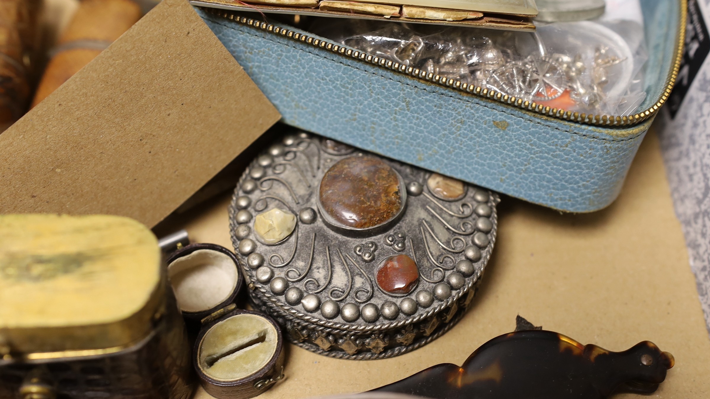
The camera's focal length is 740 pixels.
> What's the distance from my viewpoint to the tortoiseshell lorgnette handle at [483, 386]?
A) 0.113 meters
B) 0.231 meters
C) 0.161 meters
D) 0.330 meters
B
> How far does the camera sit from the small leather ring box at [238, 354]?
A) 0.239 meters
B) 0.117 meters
A
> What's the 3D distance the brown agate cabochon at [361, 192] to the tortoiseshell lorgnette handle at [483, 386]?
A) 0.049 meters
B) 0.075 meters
B
